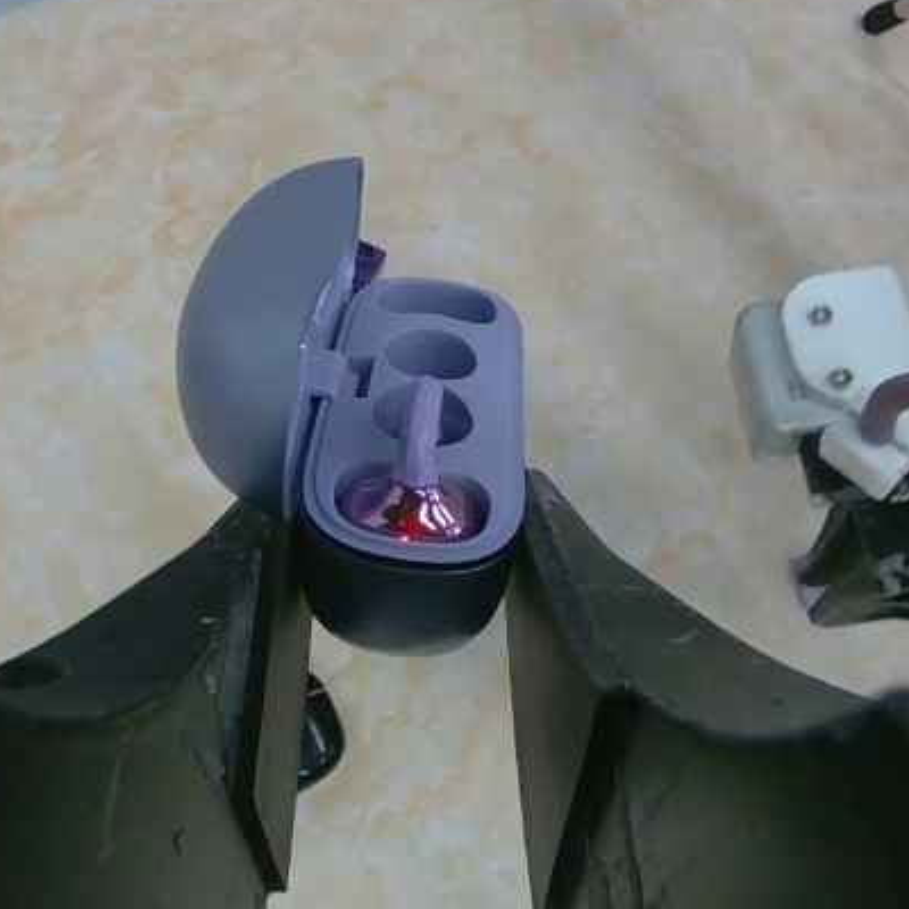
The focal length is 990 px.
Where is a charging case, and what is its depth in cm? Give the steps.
Pixel: (305, 355)
Opposite edges: (236, 215), (504, 588)
Apparent span = √((504 - 236)² + (588 - 215)²) = 459 px
Physical span ≈ 5.5 cm
Distance = focal length × physical span / apparent span = 990 × 5.5 / 459 = 11.9 cm
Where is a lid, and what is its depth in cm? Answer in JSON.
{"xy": [271, 285], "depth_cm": 11.0}
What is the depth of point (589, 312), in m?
0.514
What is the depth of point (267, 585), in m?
0.105
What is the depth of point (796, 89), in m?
0.624
